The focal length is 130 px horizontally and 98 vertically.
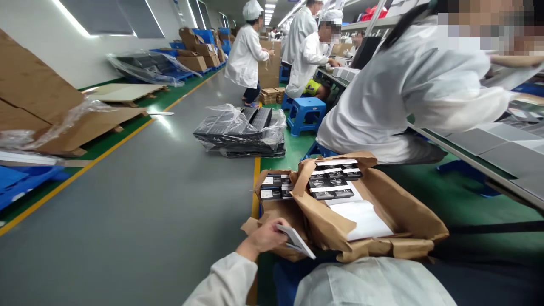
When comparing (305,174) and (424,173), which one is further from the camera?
(424,173)

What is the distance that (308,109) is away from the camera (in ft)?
4.480

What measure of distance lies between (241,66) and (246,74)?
0.115 m

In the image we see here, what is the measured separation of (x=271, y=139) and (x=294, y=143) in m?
0.594

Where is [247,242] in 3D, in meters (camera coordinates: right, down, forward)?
(-0.074, 0.318, 0.344)

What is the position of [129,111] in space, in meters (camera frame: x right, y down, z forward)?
(-1.951, -0.687, 1.753)

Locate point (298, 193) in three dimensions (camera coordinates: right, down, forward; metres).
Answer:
(0.070, 0.177, 0.412)

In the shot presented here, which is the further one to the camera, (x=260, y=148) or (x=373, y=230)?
(x=260, y=148)

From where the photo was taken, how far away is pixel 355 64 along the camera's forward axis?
129.1cm

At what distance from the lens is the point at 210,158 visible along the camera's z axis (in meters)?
1.183

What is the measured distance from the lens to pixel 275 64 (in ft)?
7.543

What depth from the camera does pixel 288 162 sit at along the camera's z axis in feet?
4.146

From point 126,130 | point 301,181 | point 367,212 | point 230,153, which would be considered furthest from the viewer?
point 126,130

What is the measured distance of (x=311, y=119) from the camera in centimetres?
178.7

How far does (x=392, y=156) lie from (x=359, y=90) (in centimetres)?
44.6

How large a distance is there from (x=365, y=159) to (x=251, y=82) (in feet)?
6.196

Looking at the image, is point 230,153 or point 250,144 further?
point 230,153

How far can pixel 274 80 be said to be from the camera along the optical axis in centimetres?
260.9

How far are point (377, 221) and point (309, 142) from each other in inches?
49.90

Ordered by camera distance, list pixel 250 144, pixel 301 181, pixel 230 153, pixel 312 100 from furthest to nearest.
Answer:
pixel 312 100
pixel 230 153
pixel 250 144
pixel 301 181

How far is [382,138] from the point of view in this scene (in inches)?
25.12

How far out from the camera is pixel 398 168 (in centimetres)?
172.9

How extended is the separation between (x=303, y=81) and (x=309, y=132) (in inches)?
32.33
